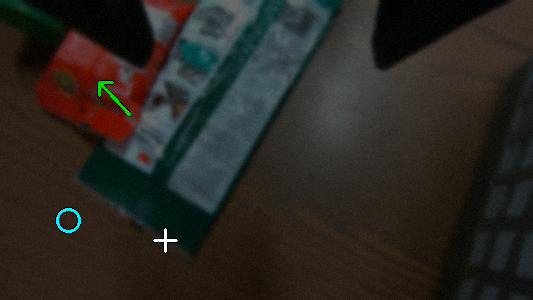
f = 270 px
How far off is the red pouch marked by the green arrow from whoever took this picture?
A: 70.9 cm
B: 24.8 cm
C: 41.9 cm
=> B
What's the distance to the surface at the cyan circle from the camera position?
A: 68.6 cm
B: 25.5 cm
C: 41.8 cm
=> B
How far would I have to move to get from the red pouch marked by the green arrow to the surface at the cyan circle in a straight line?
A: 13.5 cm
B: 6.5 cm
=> A
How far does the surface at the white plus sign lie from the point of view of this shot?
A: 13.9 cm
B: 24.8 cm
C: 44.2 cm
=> B
